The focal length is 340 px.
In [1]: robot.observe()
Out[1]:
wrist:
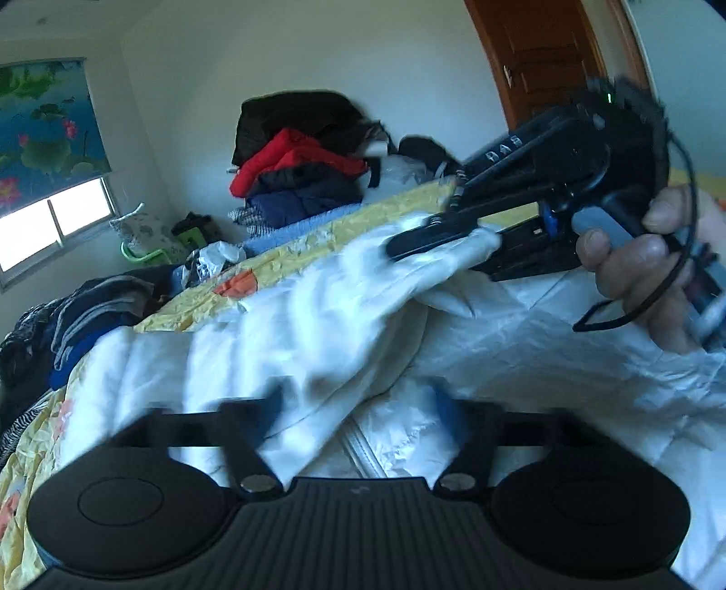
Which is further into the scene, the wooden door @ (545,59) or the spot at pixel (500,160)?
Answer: the wooden door @ (545,59)
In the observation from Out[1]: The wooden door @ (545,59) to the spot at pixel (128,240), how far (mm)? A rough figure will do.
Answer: about 2885 mm
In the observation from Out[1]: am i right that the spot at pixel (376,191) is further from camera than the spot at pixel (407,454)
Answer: yes
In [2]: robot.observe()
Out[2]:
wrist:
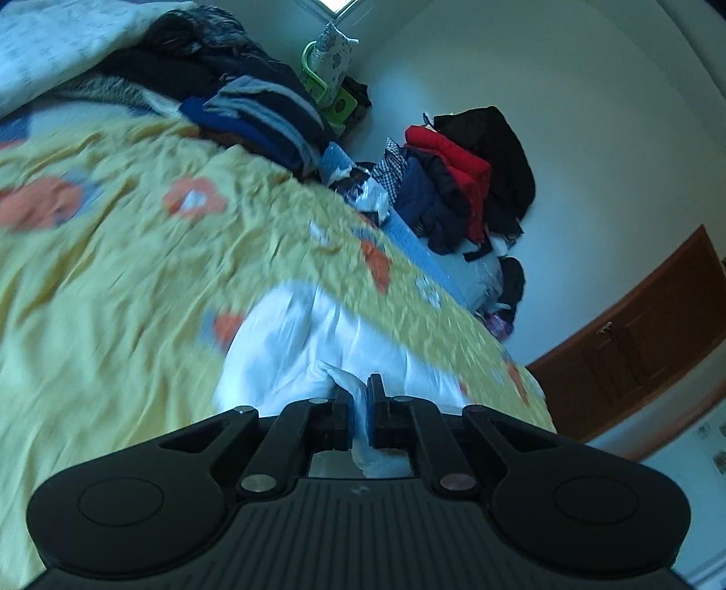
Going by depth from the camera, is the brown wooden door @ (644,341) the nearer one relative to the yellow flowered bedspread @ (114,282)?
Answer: no
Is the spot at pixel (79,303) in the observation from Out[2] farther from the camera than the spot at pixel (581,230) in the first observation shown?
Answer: yes
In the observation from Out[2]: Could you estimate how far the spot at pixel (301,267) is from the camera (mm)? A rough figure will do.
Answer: about 490 mm
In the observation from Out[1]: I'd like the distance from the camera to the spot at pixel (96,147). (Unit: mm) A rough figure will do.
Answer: about 1714 mm
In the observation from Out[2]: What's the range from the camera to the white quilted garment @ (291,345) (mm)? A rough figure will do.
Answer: about 324 mm
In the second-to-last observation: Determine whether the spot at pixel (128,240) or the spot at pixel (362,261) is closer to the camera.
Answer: the spot at pixel (362,261)
